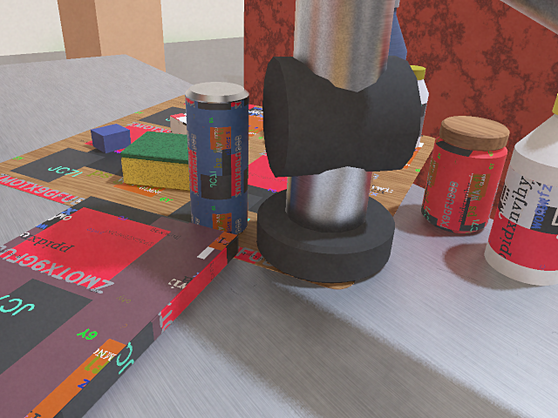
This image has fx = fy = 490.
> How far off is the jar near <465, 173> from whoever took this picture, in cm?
44.3 centimeters
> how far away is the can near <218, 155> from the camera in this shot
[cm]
40.4 centimeters
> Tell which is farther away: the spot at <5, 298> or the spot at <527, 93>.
the spot at <527, 93>
